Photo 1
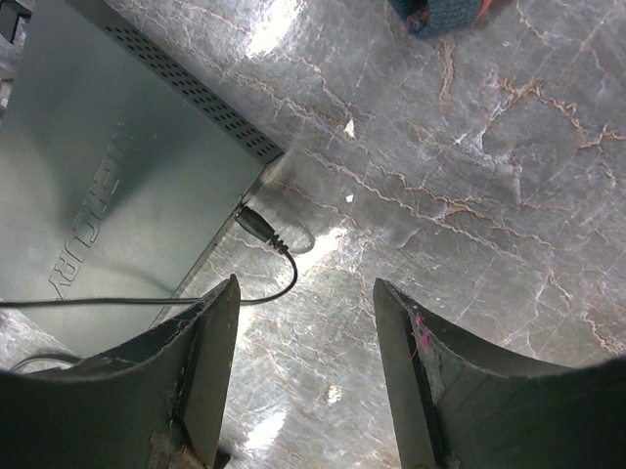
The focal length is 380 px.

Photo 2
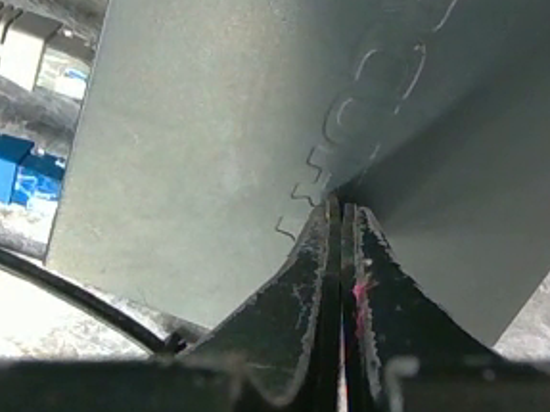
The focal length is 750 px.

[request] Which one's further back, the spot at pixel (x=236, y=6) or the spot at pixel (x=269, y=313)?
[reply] The spot at pixel (x=236, y=6)
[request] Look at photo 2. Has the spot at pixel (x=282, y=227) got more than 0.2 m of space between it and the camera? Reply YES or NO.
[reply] NO
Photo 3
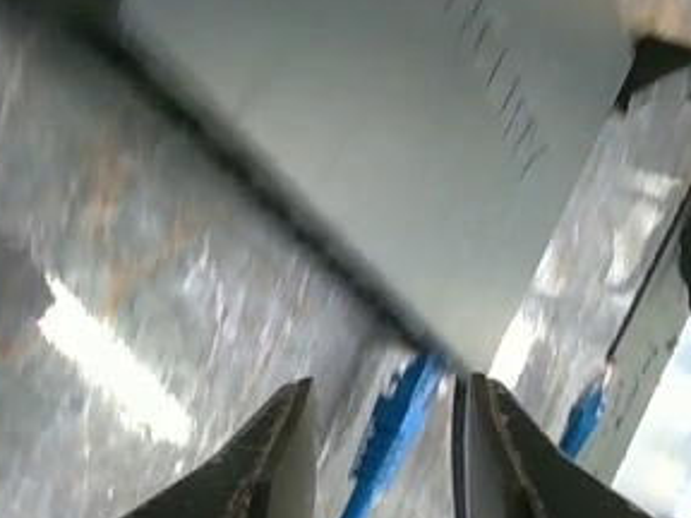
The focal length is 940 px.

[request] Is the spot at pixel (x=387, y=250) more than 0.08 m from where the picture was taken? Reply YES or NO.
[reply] YES
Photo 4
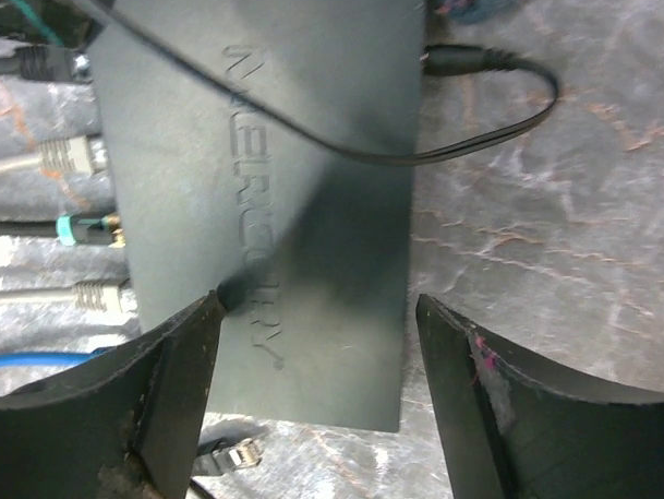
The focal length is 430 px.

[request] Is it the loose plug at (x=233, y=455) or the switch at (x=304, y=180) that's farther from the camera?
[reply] The loose plug
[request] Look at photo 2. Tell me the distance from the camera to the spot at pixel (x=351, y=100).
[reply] 0.14 m
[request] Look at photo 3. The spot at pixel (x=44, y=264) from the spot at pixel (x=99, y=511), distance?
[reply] 0.05 m
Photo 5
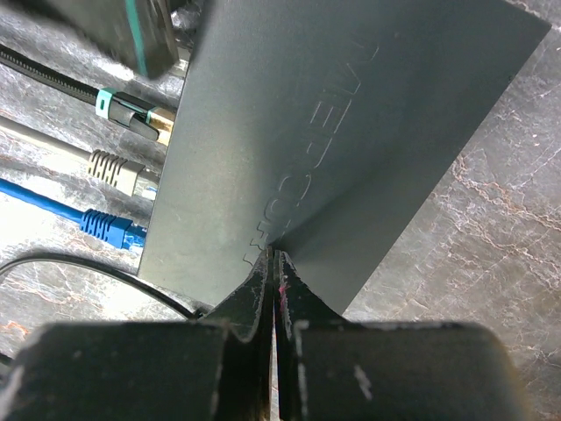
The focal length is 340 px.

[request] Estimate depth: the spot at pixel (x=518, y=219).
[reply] 0.16 m
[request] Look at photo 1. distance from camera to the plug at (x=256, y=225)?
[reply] 0.16 m
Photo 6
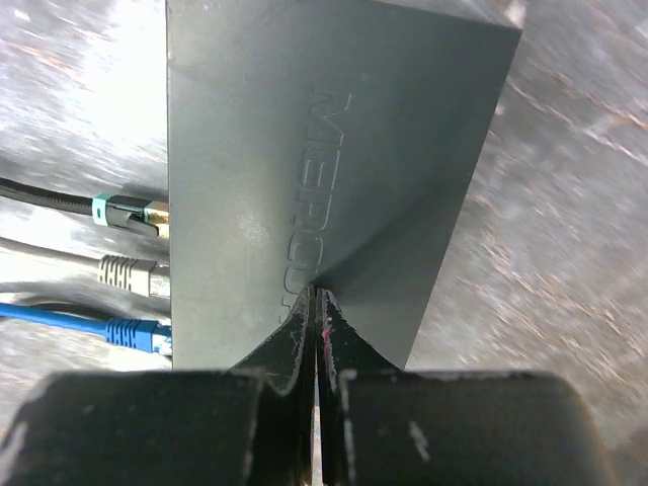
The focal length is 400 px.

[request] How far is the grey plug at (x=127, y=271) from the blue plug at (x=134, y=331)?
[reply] 0.03 m
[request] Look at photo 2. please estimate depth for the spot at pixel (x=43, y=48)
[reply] 0.15 m
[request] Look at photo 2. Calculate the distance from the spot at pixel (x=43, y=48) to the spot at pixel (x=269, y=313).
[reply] 0.09 m
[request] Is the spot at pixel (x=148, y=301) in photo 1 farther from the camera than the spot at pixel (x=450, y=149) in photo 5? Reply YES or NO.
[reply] YES
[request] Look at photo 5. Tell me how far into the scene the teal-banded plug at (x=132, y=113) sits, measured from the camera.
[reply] 0.14 m
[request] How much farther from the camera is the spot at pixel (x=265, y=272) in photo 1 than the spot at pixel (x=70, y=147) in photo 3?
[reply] 0.05 m
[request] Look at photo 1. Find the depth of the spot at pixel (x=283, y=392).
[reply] 0.22 m
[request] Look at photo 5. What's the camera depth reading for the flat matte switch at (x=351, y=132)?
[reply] 0.12 m
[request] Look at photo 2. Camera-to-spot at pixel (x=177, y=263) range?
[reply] 0.17 m
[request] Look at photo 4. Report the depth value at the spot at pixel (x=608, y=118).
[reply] 0.14 m
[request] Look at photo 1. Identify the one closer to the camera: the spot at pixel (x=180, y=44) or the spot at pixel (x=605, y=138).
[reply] The spot at pixel (x=605, y=138)
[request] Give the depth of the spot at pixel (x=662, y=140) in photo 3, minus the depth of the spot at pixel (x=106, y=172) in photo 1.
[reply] 0.26 m
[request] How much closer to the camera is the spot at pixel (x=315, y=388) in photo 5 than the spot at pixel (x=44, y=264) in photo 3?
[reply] 0.11 m
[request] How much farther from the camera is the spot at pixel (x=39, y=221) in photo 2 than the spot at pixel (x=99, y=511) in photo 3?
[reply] 0.04 m
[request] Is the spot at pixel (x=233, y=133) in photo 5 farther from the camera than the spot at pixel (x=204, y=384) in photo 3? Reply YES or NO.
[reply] NO
